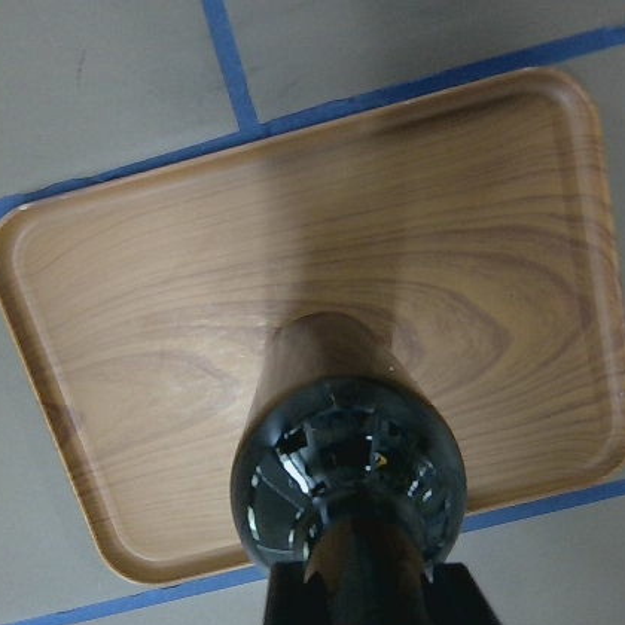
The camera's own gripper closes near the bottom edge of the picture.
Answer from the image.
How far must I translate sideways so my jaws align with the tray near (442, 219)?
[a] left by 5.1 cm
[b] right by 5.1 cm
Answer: [b] right by 5.1 cm
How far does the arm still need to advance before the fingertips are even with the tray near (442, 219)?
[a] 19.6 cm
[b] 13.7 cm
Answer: [a] 19.6 cm
